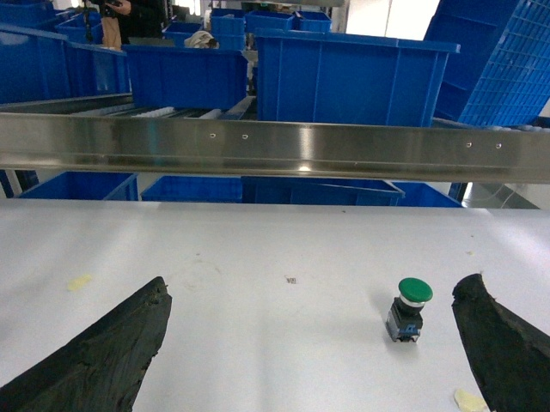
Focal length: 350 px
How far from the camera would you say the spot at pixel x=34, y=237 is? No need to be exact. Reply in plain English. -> Maybe 566 millimeters.
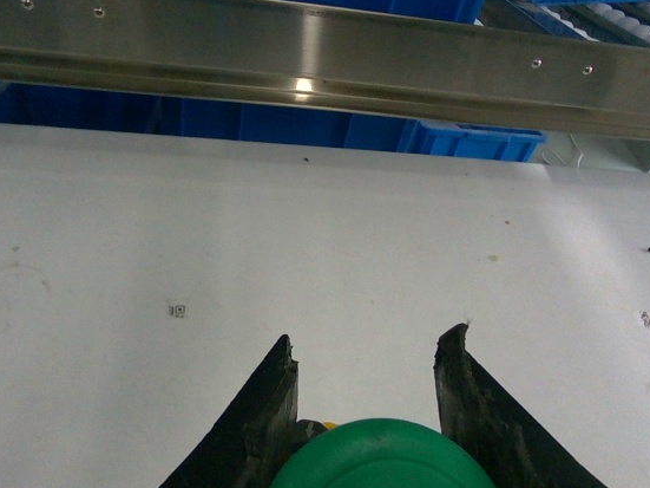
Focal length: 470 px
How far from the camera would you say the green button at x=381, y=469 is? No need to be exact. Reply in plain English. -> Maybe 71 millimeters.
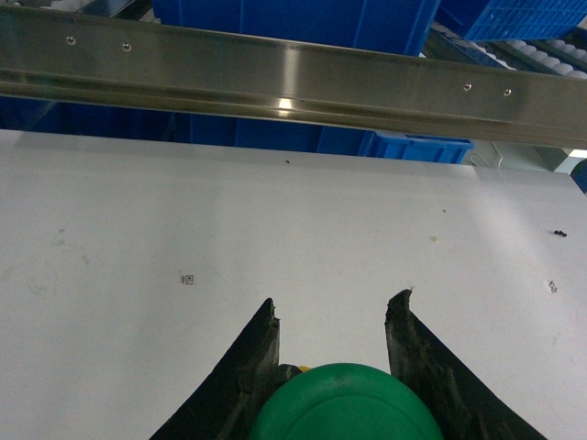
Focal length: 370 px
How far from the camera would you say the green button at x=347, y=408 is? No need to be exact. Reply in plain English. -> Maybe 70 millimeters.
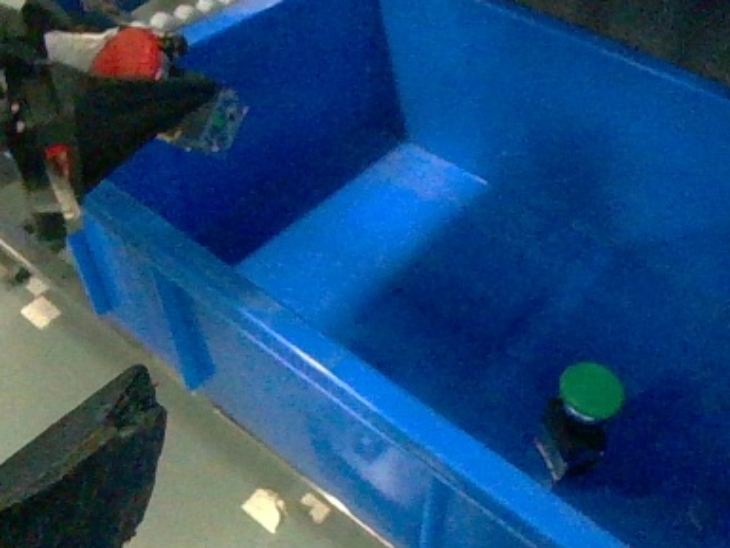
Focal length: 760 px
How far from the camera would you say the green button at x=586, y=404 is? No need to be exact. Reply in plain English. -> Maybe 431 millimeters.
